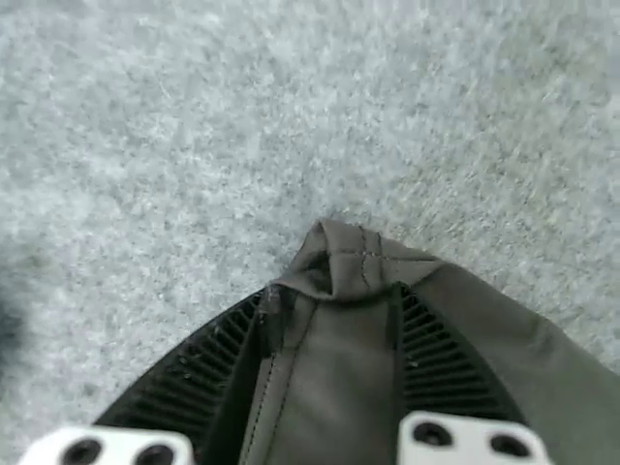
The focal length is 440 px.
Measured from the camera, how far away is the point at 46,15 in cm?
11.9

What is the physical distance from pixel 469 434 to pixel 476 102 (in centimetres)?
9.5

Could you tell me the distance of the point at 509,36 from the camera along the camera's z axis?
0.417ft

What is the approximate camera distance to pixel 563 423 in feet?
0.458

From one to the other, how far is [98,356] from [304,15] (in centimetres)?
11.7

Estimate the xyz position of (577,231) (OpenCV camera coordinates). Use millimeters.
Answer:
(88, 1, 139)

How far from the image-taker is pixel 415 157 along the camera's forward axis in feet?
0.433

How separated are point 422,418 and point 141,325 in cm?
9.2

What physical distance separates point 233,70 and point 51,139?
0.180 ft

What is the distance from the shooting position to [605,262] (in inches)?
5.55

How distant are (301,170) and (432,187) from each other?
0.132ft

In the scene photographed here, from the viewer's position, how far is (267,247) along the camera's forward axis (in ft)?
0.439

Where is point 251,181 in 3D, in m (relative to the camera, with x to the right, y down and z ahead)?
(-0.014, -0.013, 0.130)

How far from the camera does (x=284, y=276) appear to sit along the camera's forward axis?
0.435 feet

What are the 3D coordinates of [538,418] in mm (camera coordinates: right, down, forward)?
(75, 60, 139)

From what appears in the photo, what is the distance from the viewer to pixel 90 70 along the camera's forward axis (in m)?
0.122

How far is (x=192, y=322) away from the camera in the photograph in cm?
13.6

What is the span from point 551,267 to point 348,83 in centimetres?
8.7
